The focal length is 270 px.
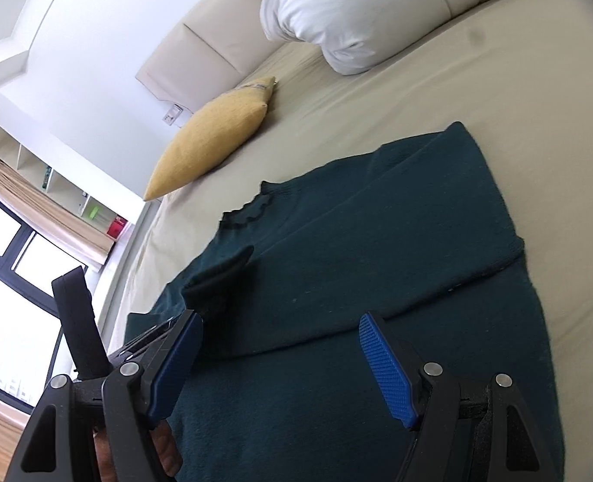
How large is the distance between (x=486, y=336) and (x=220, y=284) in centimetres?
24.2

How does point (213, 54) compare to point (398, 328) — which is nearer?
point (398, 328)

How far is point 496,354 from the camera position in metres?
0.107

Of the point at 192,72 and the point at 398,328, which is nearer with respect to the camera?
the point at 398,328

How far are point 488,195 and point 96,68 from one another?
8.132ft

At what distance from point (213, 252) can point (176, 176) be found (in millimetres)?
409

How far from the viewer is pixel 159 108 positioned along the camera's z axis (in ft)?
5.753

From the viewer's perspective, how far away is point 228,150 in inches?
24.95

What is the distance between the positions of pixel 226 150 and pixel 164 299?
402 millimetres

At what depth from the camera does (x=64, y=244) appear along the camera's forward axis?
185.7 cm

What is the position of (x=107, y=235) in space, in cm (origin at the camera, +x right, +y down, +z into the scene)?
(-185.2, -6.0, 215.7)

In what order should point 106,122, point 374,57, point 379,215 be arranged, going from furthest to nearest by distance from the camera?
point 106,122
point 374,57
point 379,215

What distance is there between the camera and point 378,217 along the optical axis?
8.60 inches

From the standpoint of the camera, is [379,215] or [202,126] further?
[202,126]

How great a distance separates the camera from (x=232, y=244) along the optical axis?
36.7 centimetres

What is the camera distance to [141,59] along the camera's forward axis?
1393 millimetres

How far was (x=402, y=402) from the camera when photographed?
6.5 centimetres

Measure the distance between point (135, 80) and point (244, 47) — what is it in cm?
98.6

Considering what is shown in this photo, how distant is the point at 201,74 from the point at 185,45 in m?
0.235

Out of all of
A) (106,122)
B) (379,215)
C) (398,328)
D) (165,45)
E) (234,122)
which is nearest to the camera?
(398,328)

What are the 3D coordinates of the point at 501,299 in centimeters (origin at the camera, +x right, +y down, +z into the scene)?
(12.1, 3.3, 12.1)

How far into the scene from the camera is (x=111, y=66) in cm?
136.9

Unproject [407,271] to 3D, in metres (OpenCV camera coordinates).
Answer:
(0.078, 0.021, 0.175)
